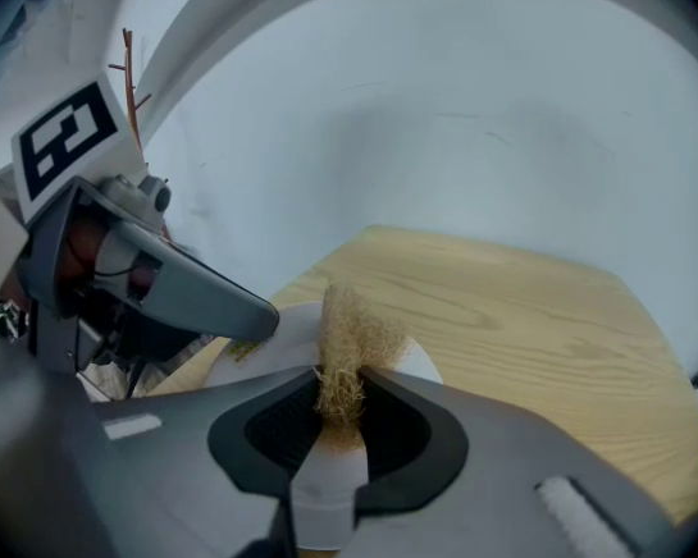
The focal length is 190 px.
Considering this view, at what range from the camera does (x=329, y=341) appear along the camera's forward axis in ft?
0.342

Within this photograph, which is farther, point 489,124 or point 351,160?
point 351,160

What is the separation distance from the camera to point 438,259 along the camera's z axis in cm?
29.1

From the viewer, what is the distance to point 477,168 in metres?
0.288

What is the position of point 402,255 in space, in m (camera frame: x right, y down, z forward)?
(0.088, -0.039, 0.310)

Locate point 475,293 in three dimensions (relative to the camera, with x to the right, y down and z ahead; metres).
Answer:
(0.156, 0.019, 0.215)

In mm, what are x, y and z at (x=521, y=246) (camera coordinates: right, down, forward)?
(337, -61, 304)

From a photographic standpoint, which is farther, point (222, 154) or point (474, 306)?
point (222, 154)

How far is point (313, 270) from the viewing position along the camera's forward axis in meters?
0.294

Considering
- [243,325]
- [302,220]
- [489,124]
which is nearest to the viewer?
[243,325]

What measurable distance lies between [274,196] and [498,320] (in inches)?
23.58

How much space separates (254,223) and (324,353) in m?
0.671

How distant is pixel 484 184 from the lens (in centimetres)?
29.4

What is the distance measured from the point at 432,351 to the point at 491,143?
0.363m

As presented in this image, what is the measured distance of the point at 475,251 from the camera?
0.998 feet

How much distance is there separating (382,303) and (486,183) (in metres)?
0.304

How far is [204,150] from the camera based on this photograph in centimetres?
56.3

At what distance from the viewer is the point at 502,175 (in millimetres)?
271

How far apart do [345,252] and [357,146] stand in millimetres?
240

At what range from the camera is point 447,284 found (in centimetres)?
23.6

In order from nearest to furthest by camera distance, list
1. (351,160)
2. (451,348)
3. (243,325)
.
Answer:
(243,325) → (451,348) → (351,160)

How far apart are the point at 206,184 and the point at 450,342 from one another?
973 millimetres

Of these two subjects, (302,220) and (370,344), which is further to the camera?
(302,220)
